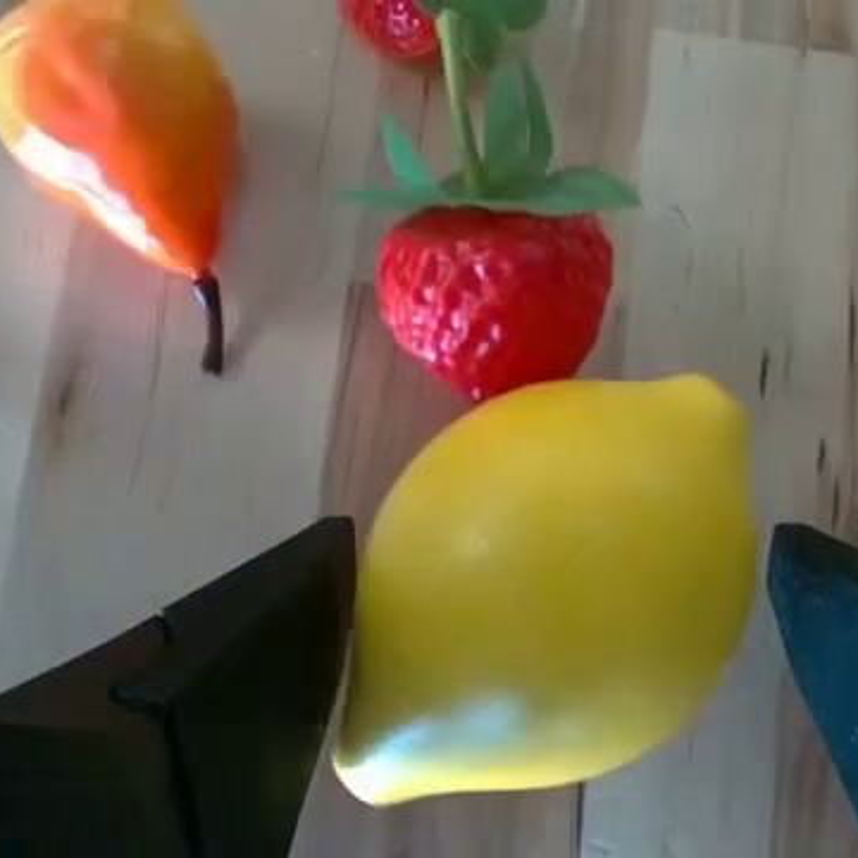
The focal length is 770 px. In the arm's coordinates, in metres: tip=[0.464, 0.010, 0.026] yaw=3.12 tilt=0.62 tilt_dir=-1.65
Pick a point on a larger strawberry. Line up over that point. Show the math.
Larger strawberry: at (496, 251)
Where the gripper would land: (564, 569)
Offset right in the picture ≈ -0.010 m
Offset up in the picture ≈ 0.036 m
Picture right, in the arm's axes = (cos(yaw), sin(yaw)) = (cos(3.12), sin(3.12)) = (-1.000, 0.022)
Picture up, in the arm's axes = (-sin(yaw), cos(yaw)) = (-0.022, -1.000)
Move = offset right · picture right + offset up · picture up = -0.010 · (-1.000, 0.022) + 0.036 · (-0.022, -1.000) = (0.009, -0.036) m
Target = tip + move = (0.464, 0.010) + (0.009, -0.036) = (0.473, -0.026) m
Length of the move = √(0.009² + (-0.036)²) = 0.037 m
Lined up before the move (within 0.02 m)? 0.037 ≥ 0.02, so no
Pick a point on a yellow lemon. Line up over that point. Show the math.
Yellow lemon: at (554, 585)
Where the gripper would land: (564, 569)
Offset right in the picture ≈ -0.005 m
Offset up in the picture ≈ -0.004 m
Picture right, in the arm's axes = (cos(yaw), sin(yaw)) = (cos(3.12), sin(3.12)) = (-1.000, 0.022)
Picture up, in the arm's axes = (-sin(yaw), cos(yaw)) = (-0.022, -1.000)
Move = offset right · picture right + offset up · picture up = -0.005 · (-1.000, 0.022) + (-0.004) · (-0.022, -1.000) = (0.005, 0.004) m
Target = tip + move = (0.464, 0.010) + (0.005, 0.004) = (0.469, 0.014) m
Length of the move = √(0.005² + 0.004²) = 0.006 m
Lined up before the move (within 0.02 m)? 0.006 < 0.02, so yes
